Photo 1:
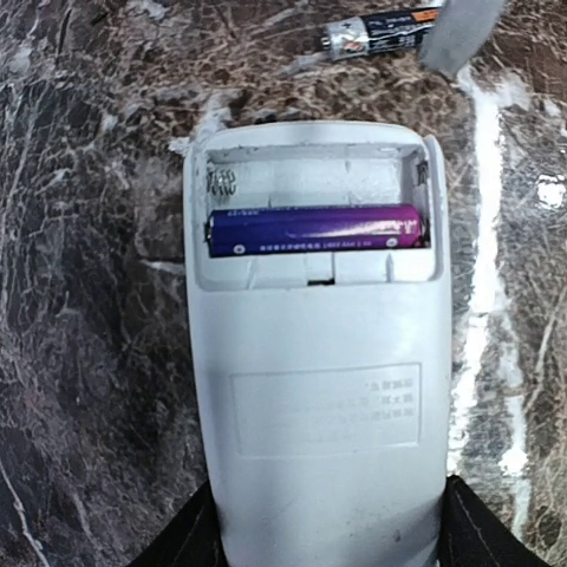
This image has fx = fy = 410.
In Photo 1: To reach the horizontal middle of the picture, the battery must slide left.
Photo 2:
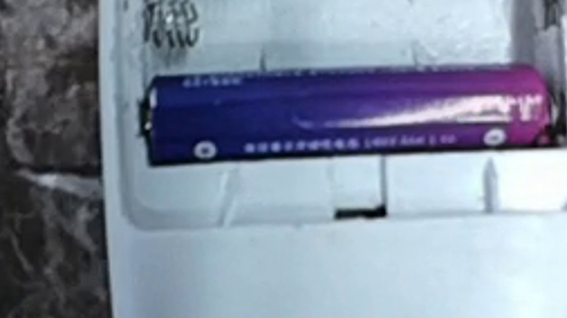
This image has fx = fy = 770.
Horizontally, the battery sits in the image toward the right.
